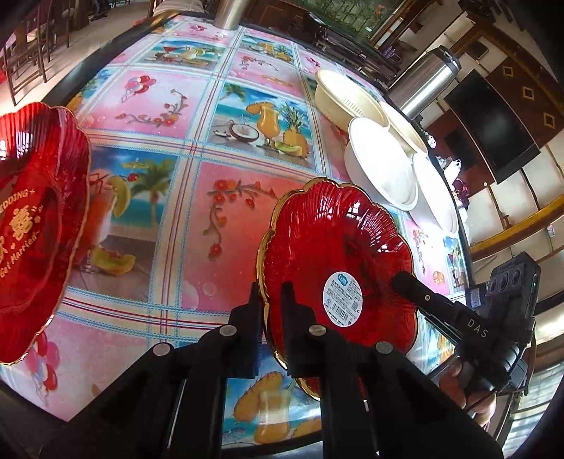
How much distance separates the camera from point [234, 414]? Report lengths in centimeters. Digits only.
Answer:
11
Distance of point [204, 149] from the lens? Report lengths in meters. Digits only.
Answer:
0.19
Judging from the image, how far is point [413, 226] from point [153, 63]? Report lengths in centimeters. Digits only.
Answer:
46
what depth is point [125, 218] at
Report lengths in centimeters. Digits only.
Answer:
14
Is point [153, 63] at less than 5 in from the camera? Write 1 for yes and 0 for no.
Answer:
0
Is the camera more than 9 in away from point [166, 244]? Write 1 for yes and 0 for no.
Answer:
0
